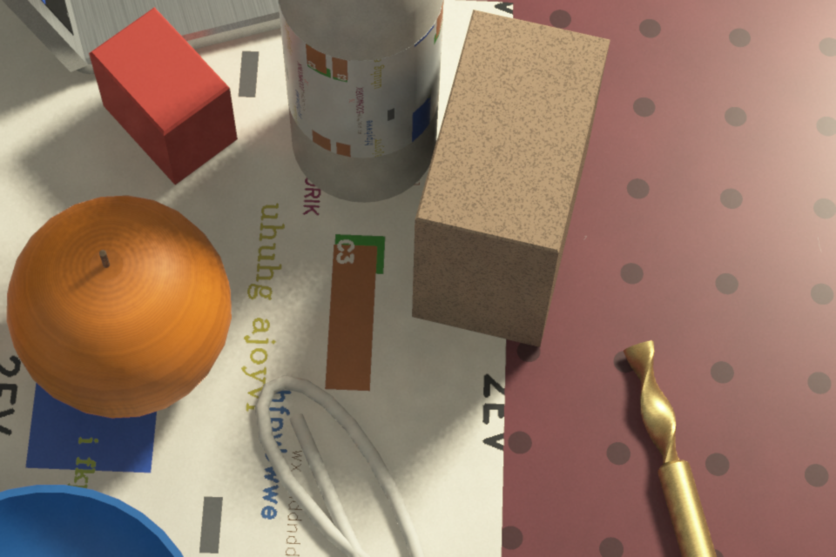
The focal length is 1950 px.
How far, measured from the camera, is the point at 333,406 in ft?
2.473

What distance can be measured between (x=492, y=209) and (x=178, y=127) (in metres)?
0.141

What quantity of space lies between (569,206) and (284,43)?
0.122 metres

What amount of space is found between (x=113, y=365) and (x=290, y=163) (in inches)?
5.59

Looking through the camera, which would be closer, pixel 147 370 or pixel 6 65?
pixel 147 370

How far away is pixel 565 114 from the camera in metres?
0.708

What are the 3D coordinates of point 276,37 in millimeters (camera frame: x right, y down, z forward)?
(-60, -102, 825)

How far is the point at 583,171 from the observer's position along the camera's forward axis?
31.59 inches

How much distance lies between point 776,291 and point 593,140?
98 millimetres

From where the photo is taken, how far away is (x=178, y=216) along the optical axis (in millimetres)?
727

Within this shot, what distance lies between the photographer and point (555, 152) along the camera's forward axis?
70.2 cm

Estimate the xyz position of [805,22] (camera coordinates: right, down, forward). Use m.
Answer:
(0.165, -0.109, 0.832)

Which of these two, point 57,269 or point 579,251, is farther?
point 579,251

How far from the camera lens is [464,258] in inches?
28.01

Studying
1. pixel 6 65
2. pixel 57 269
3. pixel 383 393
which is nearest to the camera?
pixel 57 269

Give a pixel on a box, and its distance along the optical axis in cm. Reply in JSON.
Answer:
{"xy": [505, 177], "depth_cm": 69.8}

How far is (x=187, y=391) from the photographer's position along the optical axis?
72.5 cm

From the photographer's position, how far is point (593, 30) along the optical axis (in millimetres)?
829
